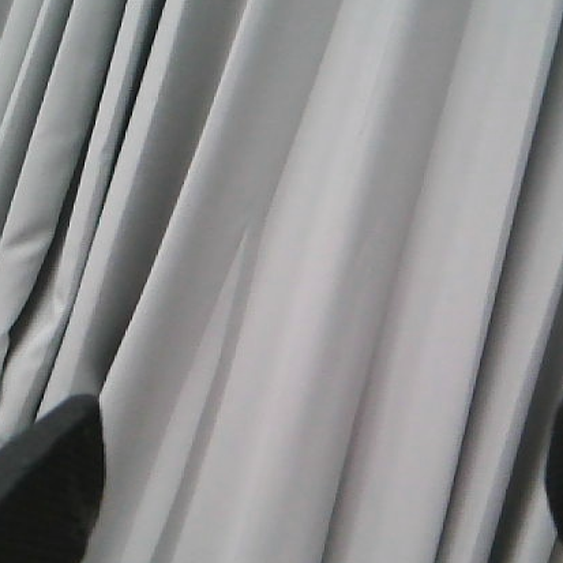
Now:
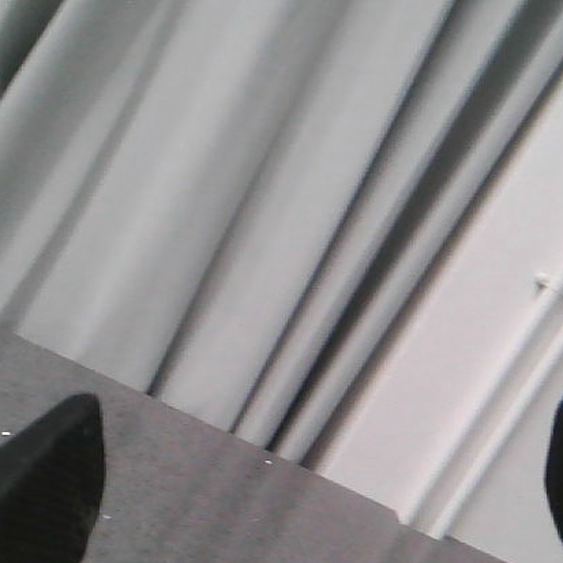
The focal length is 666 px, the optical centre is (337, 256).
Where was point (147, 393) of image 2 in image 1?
out of view
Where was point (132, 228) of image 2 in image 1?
[240, 496]
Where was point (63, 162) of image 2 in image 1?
[165, 439]
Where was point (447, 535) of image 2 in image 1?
out of view
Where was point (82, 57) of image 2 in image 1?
[169, 333]
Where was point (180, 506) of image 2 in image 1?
out of view
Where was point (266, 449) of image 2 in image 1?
out of view
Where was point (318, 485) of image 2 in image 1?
out of view
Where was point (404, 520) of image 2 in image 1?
out of view
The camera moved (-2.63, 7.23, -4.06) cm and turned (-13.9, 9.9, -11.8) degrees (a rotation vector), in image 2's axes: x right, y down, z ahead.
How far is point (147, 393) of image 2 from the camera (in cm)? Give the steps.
Same point in image 1: out of view, so can't triangulate
Estimated depth ≈ 78.3 cm
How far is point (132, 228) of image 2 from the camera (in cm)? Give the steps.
Same point in image 1: (240, 496)
Lens distortion: small
Corrected for the turn = (240, 496) rotated by (13.9, -9.9, 11.8) degrees = (96, 296)
Shift in y = 296 - 228 = 68 px
Pixels from centre = 296 - 256 = 40 px
Depth = (focal length · move down - pixels from centre · move ahead) / shift = (666 · 7.23 - 40 · (-4.06)) / 68 = (4815.18 - (-162.4)) / 68 = 4977.58 / 68 = 73.2 cm
